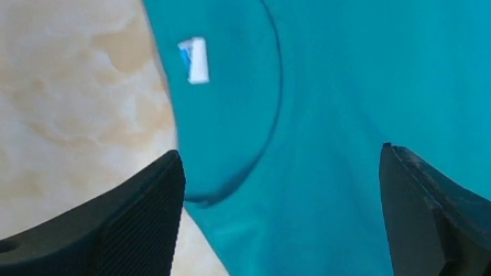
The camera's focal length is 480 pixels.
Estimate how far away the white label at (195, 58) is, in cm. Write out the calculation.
True span: about 2.7 cm
Edge pixels: (190, 39), (203, 82)
Span in pixels = sqrt((203 - 190)^2 + (82 - 39)^2) = 45 px
Depth = focal length * true span / span in pixels = 480 * 2.7 / 45 = 28.8 cm
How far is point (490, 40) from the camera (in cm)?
36.5
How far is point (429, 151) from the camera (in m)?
0.352
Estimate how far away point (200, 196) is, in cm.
29.6
